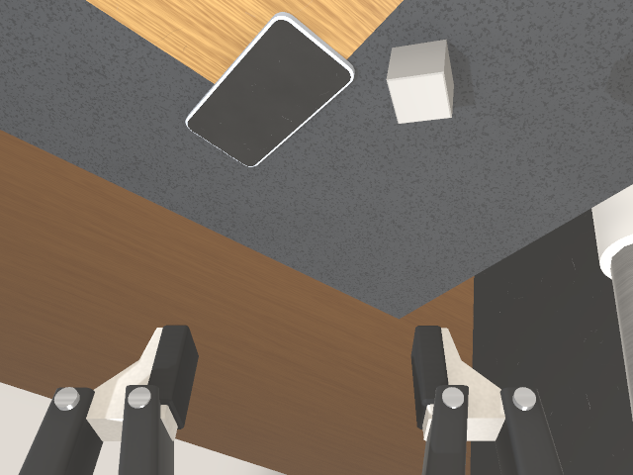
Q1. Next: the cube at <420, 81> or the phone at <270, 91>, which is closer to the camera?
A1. The cube.

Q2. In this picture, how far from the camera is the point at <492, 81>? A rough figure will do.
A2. 43 centimeters.

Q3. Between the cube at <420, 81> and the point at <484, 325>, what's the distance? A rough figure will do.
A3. 49 centimeters.

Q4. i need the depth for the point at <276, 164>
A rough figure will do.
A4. 54 centimeters.

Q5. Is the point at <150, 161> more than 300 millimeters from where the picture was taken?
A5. Yes.

